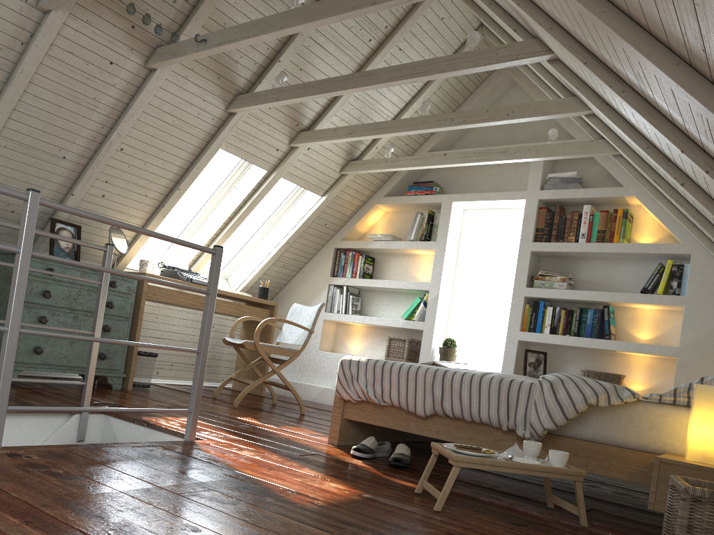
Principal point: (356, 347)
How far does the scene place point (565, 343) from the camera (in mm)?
4234

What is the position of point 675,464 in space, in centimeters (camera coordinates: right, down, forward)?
(101, 37, 195)

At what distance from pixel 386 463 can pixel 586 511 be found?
0.85 meters

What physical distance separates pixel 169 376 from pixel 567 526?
3.80 m

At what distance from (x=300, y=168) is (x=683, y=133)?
10.6ft

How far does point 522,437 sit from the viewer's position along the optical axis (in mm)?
2421

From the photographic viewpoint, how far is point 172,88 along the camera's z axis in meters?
3.60

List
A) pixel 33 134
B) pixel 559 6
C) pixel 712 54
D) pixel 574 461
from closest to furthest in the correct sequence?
pixel 712 54 < pixel 559 6 < pixel 574 461 < pixel 33 134

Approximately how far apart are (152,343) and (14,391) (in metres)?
1.67

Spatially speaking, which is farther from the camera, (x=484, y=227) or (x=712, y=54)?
(x=484, y=227)

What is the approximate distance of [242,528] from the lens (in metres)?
1.48

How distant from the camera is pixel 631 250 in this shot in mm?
4045

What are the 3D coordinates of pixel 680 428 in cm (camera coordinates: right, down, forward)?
(114, 29, 217)

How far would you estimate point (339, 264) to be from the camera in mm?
5495

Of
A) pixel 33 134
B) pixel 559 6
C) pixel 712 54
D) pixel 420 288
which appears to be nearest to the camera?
pixel 712 54

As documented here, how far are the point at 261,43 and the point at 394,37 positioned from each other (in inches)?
36.0

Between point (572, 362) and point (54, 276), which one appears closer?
point (54, 276)

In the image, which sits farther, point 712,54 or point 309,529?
point 309,529

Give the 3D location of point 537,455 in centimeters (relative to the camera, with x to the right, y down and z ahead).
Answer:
(63, 38, 215)

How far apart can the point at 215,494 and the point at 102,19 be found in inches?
104

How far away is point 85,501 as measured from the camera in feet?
4.93

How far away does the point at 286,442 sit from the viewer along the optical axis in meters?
2.88

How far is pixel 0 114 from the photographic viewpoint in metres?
3.21
